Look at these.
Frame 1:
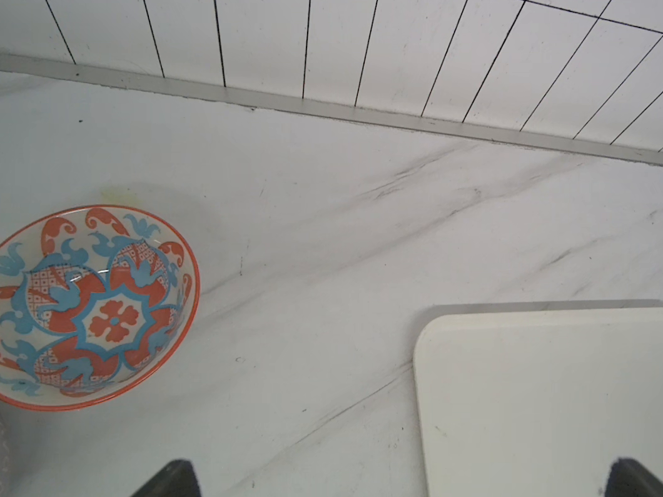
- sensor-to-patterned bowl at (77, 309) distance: 31.0 cm
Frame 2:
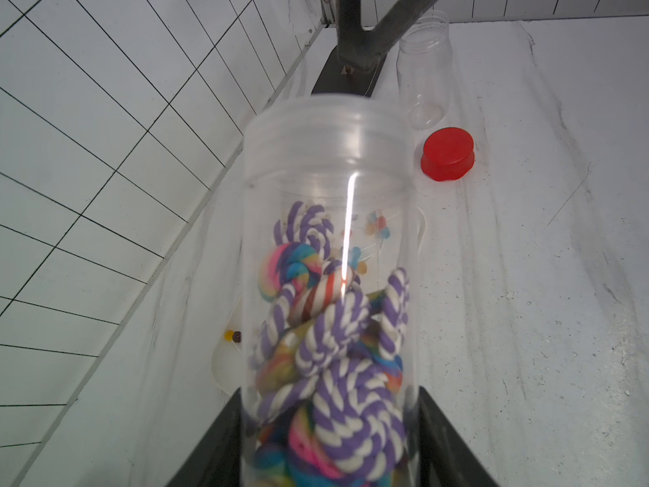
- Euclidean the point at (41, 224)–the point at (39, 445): 31.0 cm
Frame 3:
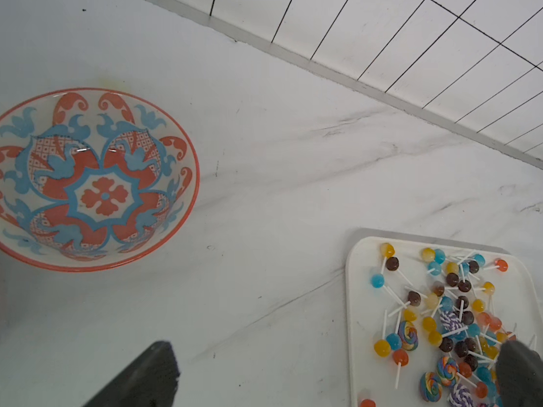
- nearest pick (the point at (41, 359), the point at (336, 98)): the point at (41, 359)
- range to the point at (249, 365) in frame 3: 28.0 cm
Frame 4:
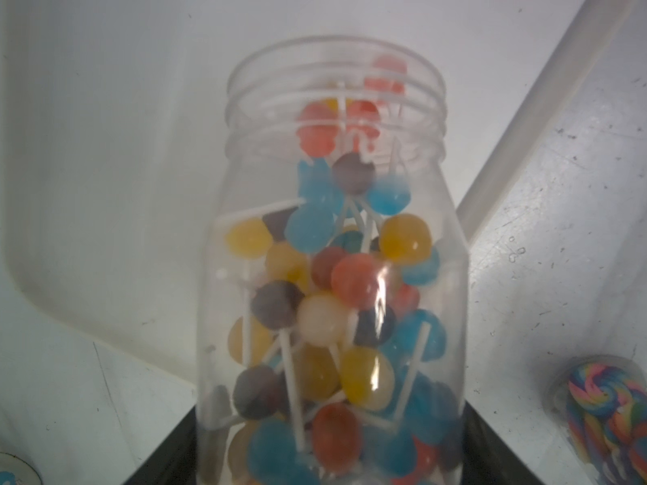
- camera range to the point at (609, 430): 12.6 cm
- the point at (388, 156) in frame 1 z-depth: 41.8 cm
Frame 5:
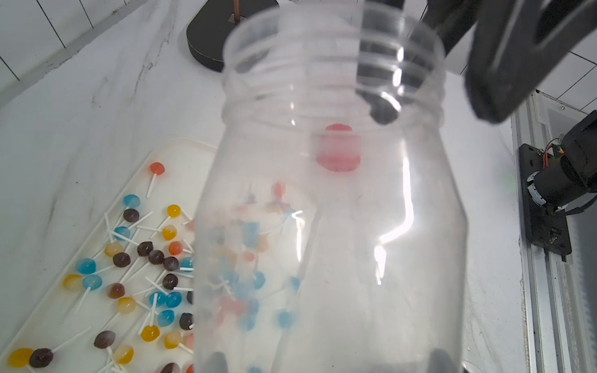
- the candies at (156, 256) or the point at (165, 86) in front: the candies at (156, 256)
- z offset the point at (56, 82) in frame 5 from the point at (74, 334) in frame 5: 14.1 cm
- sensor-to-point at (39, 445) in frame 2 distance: 41.0 cm
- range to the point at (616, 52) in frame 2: 38.4 cm
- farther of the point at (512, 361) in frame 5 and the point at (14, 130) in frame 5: the point at (14, 130) in frame 5
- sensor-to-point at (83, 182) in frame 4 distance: 14.2 cm
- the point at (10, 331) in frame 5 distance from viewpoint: 25.1 cm
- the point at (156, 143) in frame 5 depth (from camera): 36.6 cm
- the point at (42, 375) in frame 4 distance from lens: 20.2 cm
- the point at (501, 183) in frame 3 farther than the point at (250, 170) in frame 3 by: 15.1 cm
